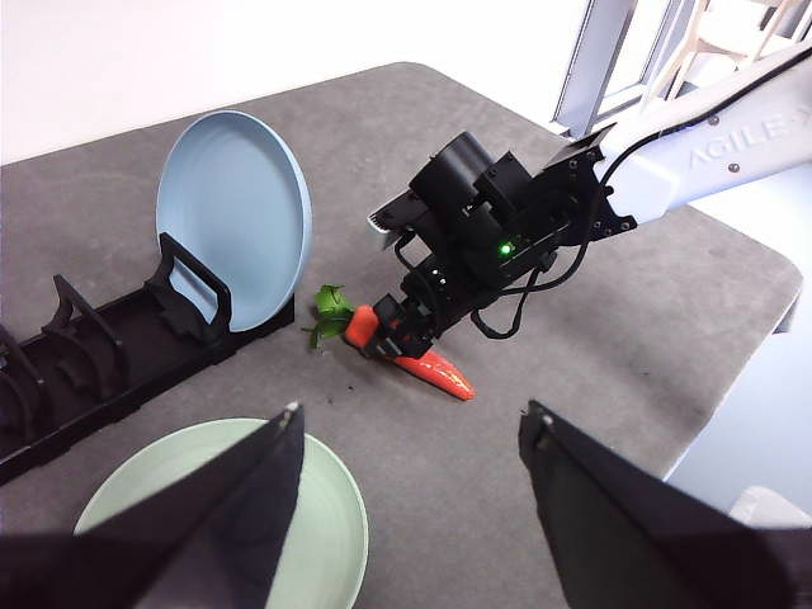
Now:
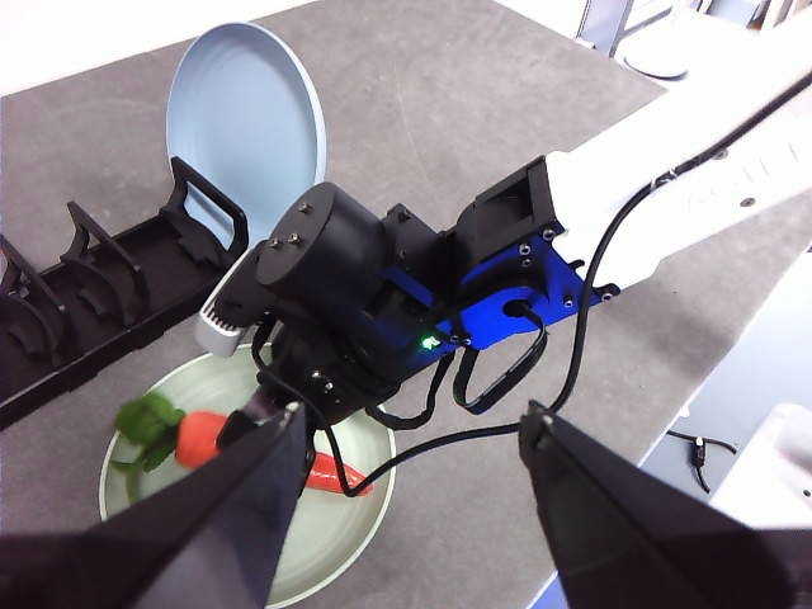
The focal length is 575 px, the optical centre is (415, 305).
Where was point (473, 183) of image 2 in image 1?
hidden
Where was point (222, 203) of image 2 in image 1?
[207, 278]
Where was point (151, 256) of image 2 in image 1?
[133, 329]
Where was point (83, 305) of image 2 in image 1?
[61, 377]
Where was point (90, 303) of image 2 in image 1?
[68, 376]
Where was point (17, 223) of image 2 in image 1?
[0, 293]
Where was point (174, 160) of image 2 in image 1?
[162, 236]
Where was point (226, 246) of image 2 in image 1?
[209, 320]
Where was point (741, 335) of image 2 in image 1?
[711, 417]
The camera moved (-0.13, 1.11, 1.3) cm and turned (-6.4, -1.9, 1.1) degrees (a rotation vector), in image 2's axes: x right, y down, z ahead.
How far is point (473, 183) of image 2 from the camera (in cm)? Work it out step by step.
In image 1: hidden, so can't triangulate
Depth ≈ 66.4 cm
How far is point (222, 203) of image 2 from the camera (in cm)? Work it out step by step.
In image 1: (207, 278)
Lens distortion: small
Without the rotation = (207, 278) rotated by (6.4, 1.9, -1.1) degrees = (225, 218)
Parallax in y = 218 − 203 = 15 px
Pixels from centre = 218 − 305 = -87 px
Depth = (focal length × move down − pixels from centre × move ahead) / parallax = (575 × 1.11 − (-87) × 1.3) / 15 = (638.25 − (-113.1)) / 15 = 751.35 / 15 = 50.1 cm
